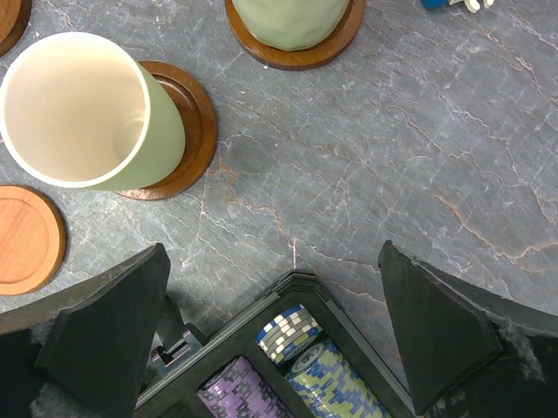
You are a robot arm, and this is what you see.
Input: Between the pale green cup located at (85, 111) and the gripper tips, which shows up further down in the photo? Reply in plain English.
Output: The gripper tips are further down in the photo.
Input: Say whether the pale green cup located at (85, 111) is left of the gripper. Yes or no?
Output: yes
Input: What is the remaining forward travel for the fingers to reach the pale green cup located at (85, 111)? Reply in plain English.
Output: 12.7 cm forward.
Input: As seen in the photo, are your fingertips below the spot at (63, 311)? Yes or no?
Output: No.
